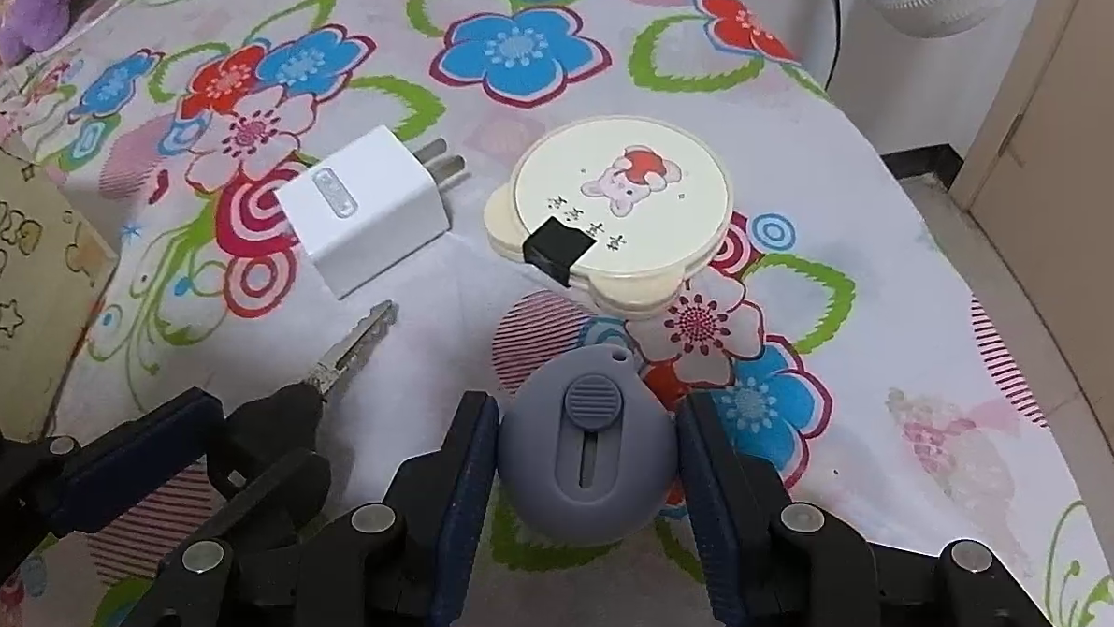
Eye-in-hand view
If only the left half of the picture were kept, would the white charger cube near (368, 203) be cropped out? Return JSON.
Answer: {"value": "no"}
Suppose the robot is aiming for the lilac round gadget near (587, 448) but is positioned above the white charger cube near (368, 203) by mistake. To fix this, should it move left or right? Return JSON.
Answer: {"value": "right"}
